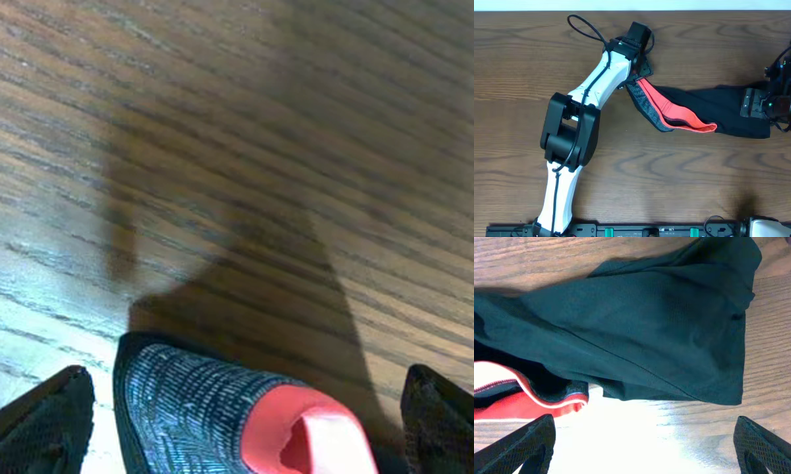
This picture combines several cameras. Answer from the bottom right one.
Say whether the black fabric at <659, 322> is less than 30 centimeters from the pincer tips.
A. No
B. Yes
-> B.
